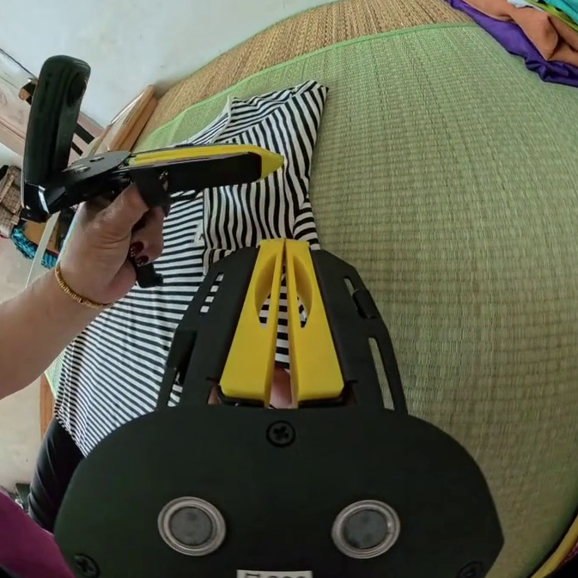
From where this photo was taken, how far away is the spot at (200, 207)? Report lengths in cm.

The spot at (200, 207) has a depth from the camera of 30.0 cm.

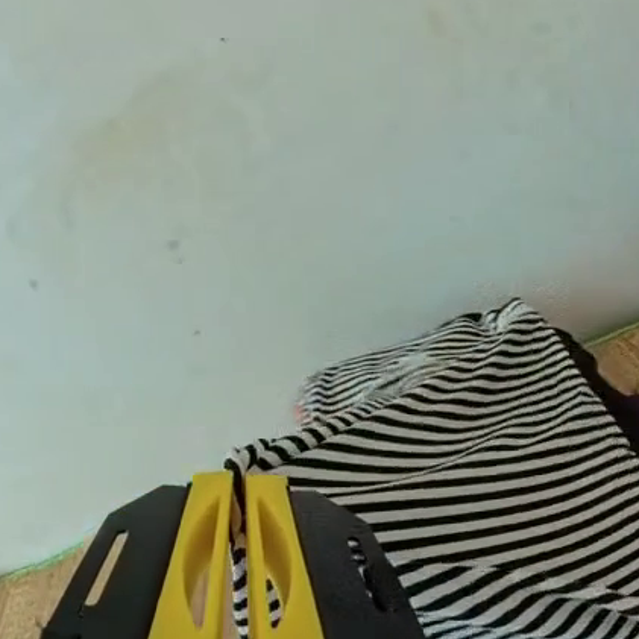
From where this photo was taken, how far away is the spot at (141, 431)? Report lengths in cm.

The spot at (141, 431) has a depth from the camera of 60.3 cm.

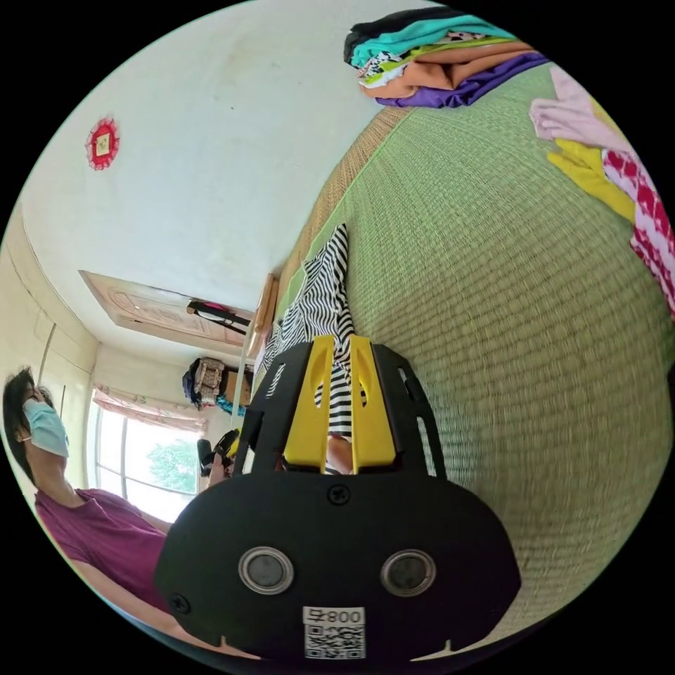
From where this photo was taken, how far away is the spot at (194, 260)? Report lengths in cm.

The spot at (194, 260) has a depth from the camera of 90.5 cm.

